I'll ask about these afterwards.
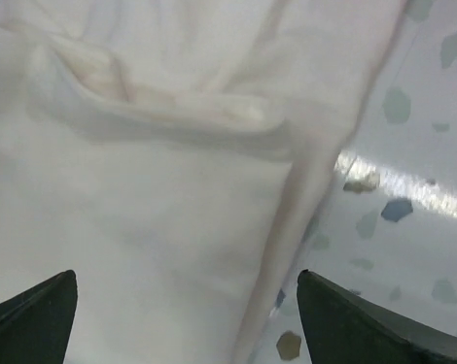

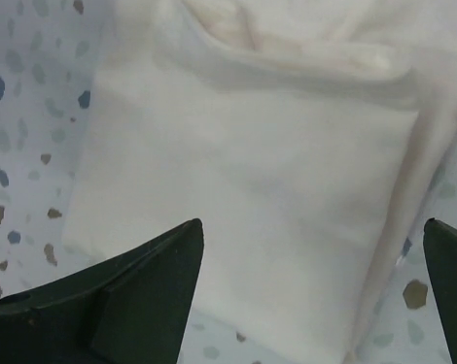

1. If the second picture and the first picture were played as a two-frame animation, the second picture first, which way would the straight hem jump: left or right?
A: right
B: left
B
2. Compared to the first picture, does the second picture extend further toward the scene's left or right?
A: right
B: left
B
